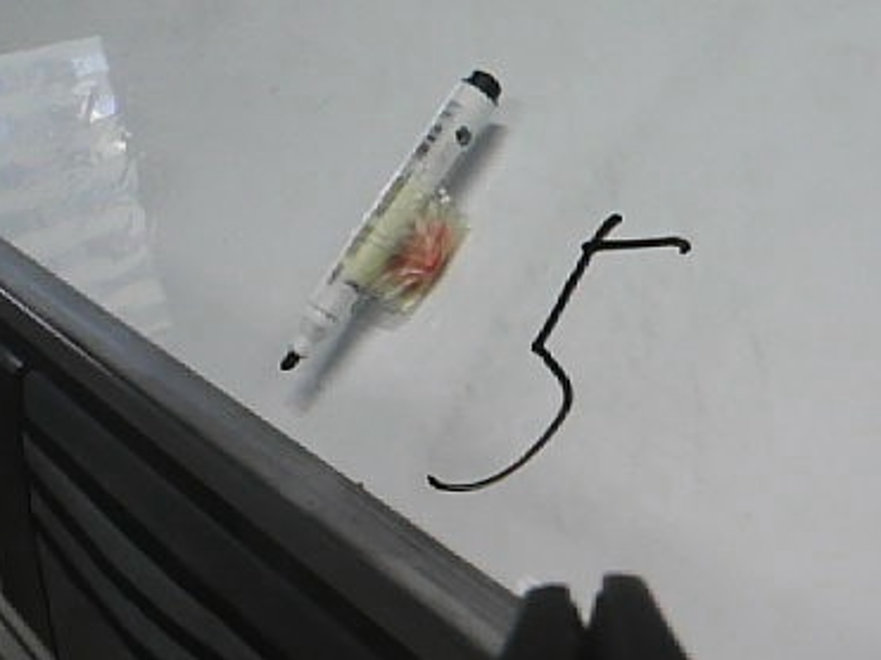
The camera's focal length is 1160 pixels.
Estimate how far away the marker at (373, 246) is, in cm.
44.3
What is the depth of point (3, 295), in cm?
62.0
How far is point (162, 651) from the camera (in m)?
0.618
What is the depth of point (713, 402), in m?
0.353
